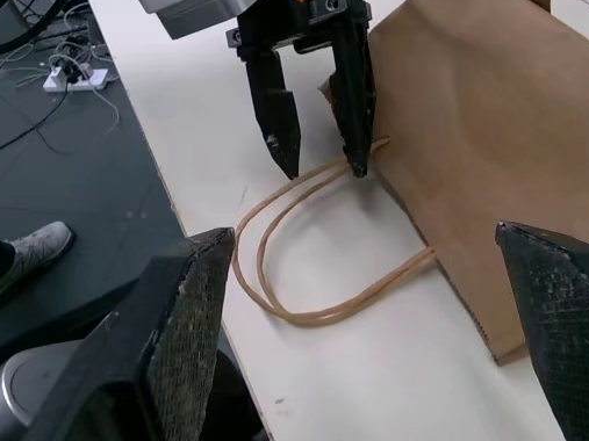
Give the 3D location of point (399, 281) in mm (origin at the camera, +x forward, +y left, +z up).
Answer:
(231, -53, -31)

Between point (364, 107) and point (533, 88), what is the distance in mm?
78

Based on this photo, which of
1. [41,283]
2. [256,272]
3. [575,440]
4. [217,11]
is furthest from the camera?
[41,283]

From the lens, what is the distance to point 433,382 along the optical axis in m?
0.202

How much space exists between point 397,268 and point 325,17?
0.414ft

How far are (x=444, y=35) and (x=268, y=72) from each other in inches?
3.76

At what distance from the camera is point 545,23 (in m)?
0.200

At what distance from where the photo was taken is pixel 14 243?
3.903 feet

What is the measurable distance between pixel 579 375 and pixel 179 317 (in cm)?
6.2

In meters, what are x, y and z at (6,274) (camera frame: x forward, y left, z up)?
(1.164, 0.707, -0.132)

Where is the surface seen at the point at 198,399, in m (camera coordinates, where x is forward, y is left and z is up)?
(0.079, 0.016, -0.030)

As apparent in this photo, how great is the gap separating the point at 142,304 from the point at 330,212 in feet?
0.650

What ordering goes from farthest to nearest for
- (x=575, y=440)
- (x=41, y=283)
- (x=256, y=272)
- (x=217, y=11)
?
1. (x=41, y=283)
2. (x=256, y=272)
3. (x=217, y=11)
4. (x=575, y=440)

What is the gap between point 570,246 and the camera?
0.253ft

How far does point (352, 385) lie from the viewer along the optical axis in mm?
210

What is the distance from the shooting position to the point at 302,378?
215mm

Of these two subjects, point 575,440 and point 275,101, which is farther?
point 275,101

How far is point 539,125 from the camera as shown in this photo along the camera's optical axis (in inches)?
7.71

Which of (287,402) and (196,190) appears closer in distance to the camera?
(287,402)

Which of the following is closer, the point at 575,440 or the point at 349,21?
the point at 575,440

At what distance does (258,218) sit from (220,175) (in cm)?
4.6

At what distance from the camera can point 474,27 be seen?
22.2 cm

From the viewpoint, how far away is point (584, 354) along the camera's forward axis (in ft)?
0.224
